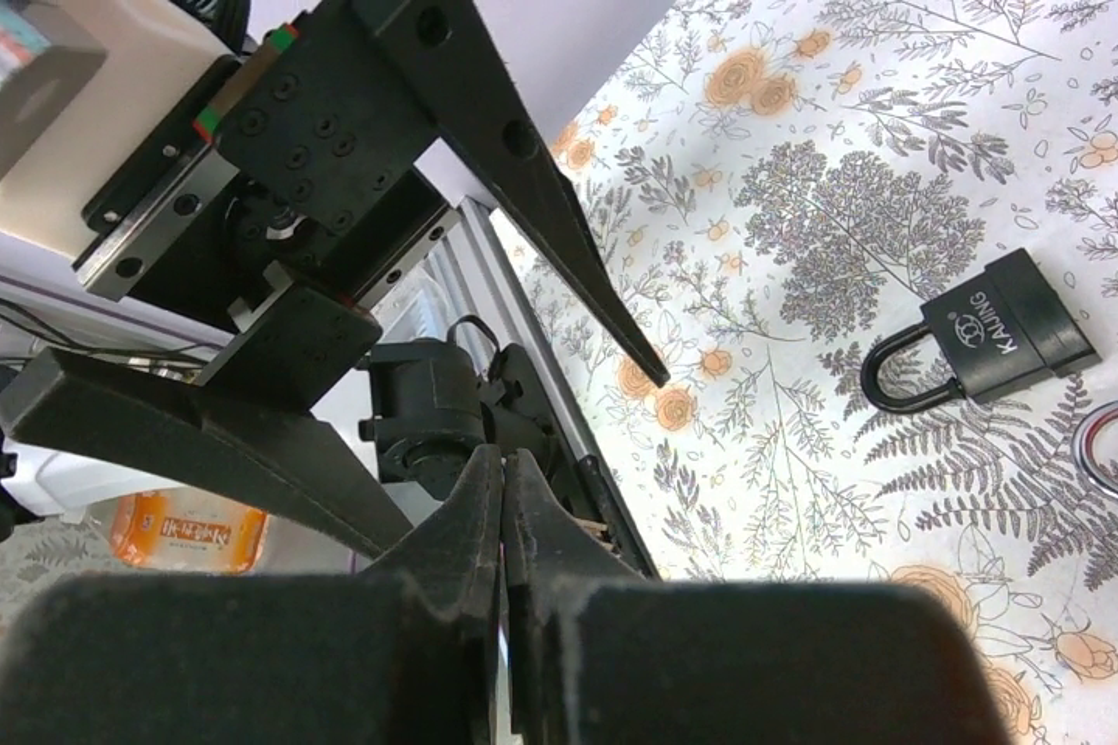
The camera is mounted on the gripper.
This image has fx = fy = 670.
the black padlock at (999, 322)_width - 5 centimetres.
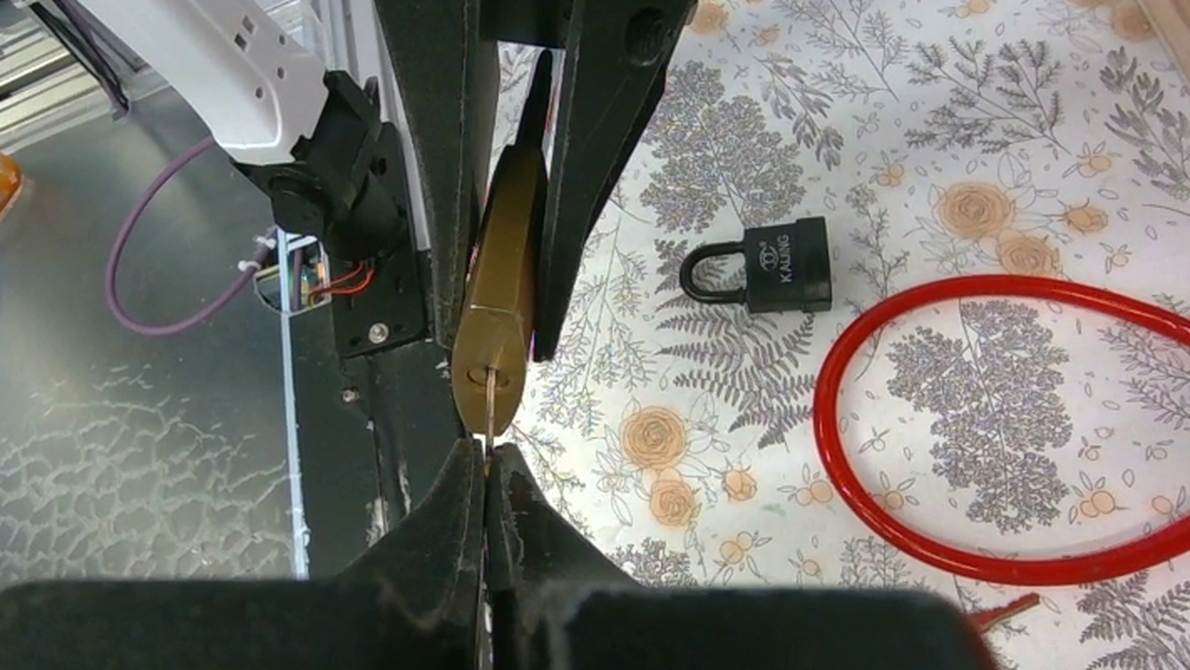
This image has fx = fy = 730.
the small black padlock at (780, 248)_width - 5 centimetres.
